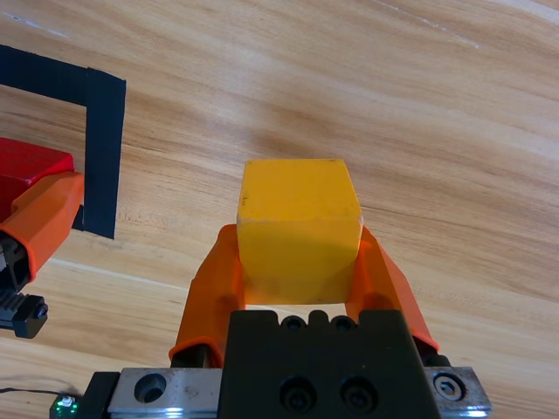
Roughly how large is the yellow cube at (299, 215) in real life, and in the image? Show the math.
True span ≈ 5.4 cm
Edge pixels: (299, 160), (299, 303)
Span in pixels = 303 - 160 = 143 px
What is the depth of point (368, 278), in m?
0.107
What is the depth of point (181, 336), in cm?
9.1
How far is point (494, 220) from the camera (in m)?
0.215
